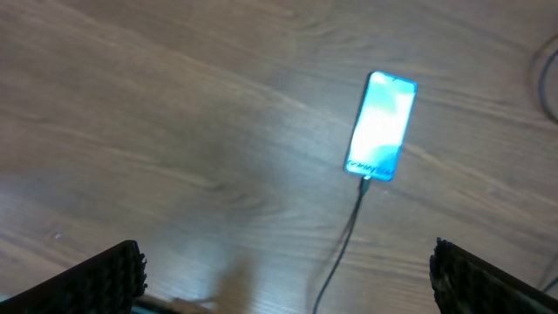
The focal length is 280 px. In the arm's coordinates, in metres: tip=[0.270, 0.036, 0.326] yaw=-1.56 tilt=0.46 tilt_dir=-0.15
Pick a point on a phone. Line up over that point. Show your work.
Phone: pixel (390, 91)
Going straight down, the gripper lands at: (261, 178)
Offset right in the image: about 0.193 m
Offset up in the image: about 0.133 m
Image right, in the arm's axes = (cos(yaw), sin(yaw)) = (cos(-1.56), sin(-1.56)) = (0.011, -1.000)
Image up, in the arm's axes = (-sin(yaw), cos(yaw)) = (1.000, 0.011)
Move = offset right * image right + offset up * image up = 0.193 * (0.011, -1.000) + 0.133 * (1.000, 0.011) = (0.135, -0.192) m
Target = tip + move = (0.270, 0.036) + (0.135, -0.192) = (0.405, -0.156) m
Length of the move = sqrt(0.135^2 + (-0.192)^2) = 0.235 m
Lined up to begin with (within 0.02 m)? 0.235 >= 0.02, so no
